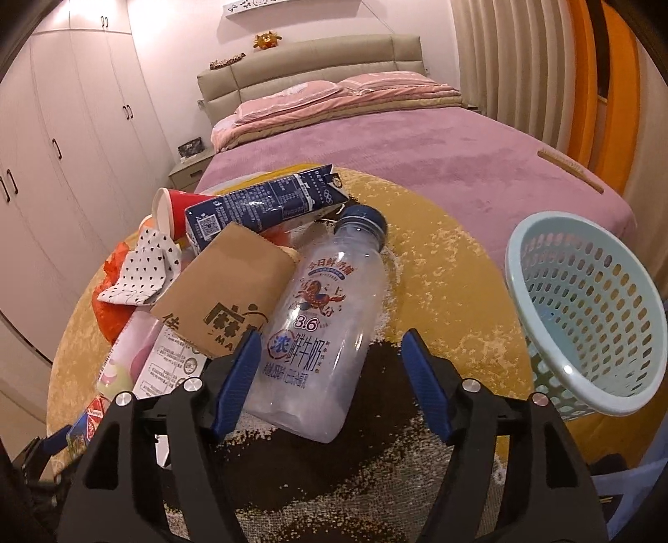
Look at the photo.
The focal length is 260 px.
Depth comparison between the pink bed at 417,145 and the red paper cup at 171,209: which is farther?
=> pink bed
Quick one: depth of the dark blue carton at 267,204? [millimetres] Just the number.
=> 165
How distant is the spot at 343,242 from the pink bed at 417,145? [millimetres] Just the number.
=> 877
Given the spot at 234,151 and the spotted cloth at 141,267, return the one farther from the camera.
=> spot at 234,151
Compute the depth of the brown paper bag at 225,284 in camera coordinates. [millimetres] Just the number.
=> 128
